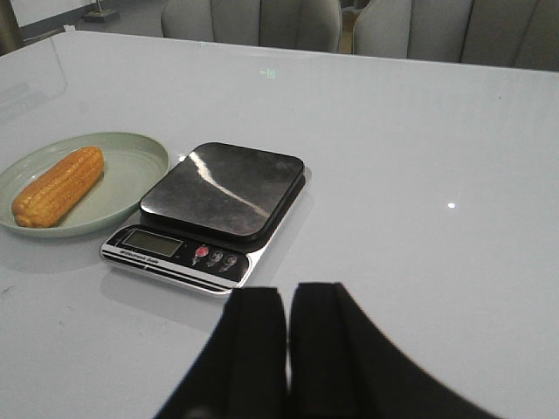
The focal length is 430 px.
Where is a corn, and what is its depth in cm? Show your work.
Location: (47, 198)
Opposite edges: (45, 172), (75, 203)
Size in pixels = √((75 − 45)² + (203 − 172)²) = 43 px
Real size ≈ 4.5 cm
Distance = focal length × real size / size in pixels = 430 × 4.5 / 43 = 45.0 cm
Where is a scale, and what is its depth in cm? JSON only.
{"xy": [212, 216], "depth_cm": 41.2}
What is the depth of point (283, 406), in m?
0.076
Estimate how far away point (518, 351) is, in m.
0.334
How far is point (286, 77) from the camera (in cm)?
79.5
